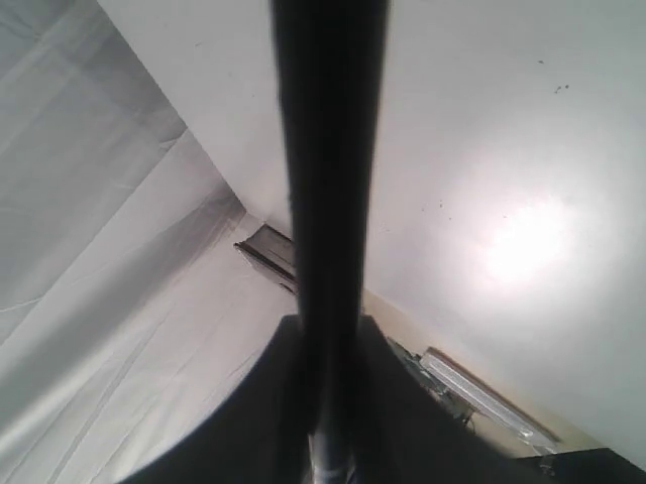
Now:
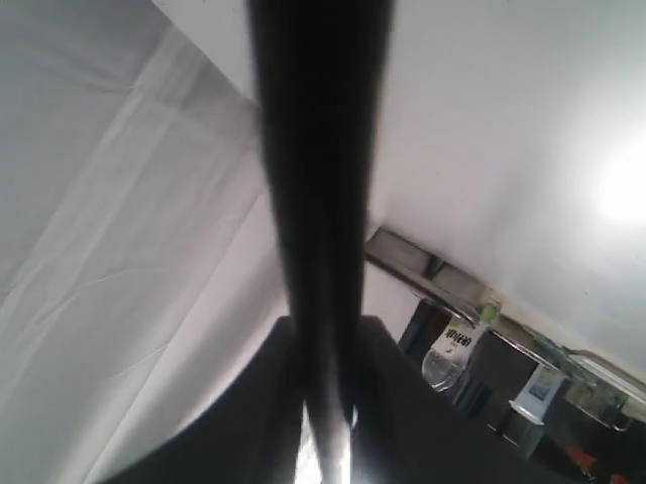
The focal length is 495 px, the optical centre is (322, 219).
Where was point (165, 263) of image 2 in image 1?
[48, 212]
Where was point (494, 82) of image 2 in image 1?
out of view
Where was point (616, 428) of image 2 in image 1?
hidden
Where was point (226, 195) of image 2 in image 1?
[118, 162]
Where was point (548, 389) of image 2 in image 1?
hidden
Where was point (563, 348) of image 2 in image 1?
[418, 356]
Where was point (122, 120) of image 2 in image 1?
[27, 62]
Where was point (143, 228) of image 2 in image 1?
[32, 170]
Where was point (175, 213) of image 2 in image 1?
[65, 164]
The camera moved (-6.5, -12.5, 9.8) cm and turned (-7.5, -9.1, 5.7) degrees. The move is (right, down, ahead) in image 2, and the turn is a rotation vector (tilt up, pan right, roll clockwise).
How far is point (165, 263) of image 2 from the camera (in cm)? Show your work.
Match in image 1: (48, 212)
Lens distortion: small
With the camera's turn undone = (48, 212) rotated by (7.5, 9.1, -5.7) degrees = (139, 171)
Shift in y = 171 - 263 = -92 px
Pixels from centre = 171 - 219 = -48 px
Depth = (focal length * move down - pixels from centre * move ahead) / shift = (495 * (-12.5) - (-48) * 9.8) / (-92) = (-6187.5 - (-470.4)) / (-92) = -5717.1 / (-92) = 62.1 cm
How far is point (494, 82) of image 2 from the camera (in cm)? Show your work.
Match in image 1: out of view, so can't triangulate
Estimated depth ~ 18.5 cm
